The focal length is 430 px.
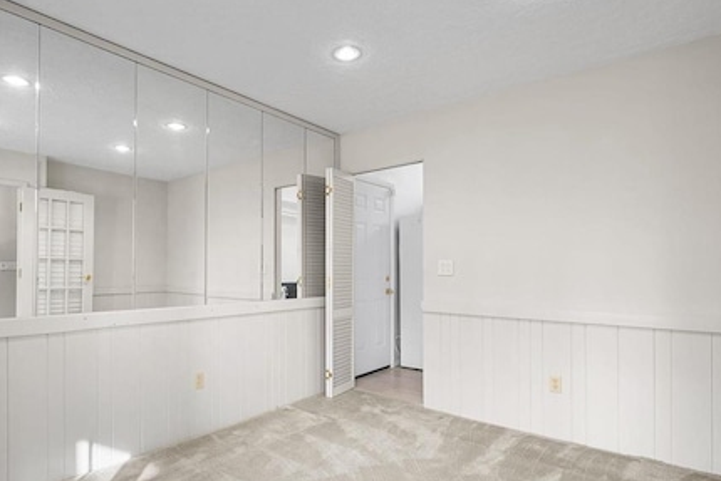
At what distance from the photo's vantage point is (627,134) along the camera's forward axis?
290cm

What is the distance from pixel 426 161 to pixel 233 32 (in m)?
1.83

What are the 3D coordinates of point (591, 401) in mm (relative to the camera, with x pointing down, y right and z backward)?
(1055, 1473, -2869)

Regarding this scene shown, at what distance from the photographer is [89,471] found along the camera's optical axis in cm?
216

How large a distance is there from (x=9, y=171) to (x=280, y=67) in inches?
65.8

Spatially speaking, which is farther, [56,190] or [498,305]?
[498,305]

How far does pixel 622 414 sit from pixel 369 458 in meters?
1.60

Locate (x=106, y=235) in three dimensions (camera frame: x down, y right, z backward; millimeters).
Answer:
(-26, -1495, -2399)

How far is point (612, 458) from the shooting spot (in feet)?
8.74

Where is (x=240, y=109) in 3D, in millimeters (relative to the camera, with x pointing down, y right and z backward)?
(-985, -932, -3322)

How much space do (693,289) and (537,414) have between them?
47.4 inches

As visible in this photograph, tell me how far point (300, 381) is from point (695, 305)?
2.74 metres

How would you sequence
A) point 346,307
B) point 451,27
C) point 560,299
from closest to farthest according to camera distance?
point 451,27
point 560,299
point 346,307

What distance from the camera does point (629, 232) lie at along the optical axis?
2.85 metres

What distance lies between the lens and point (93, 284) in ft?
7.54

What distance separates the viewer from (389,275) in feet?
16.8

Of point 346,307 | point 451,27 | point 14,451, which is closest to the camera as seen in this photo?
point 14,451

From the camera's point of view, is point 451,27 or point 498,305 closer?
point 451,27

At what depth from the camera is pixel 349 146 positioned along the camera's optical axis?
4177 millimetres

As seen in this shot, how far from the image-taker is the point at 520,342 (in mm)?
3154

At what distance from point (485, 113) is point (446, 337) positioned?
5.69 ft

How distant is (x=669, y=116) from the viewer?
9.15 feet

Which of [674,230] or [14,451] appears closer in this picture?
[14,451]
